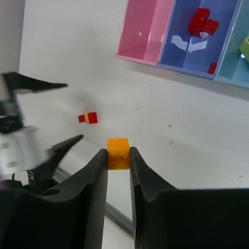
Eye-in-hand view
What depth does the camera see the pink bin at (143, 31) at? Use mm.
332 millimeters
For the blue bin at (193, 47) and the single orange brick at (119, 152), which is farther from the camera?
the blue bin
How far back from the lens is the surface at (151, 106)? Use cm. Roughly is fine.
36 centimeters
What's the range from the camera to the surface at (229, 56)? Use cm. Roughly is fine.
23 centimeters
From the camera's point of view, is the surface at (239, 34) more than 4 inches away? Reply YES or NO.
YES
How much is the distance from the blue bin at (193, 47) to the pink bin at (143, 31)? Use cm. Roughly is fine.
8 centimeters
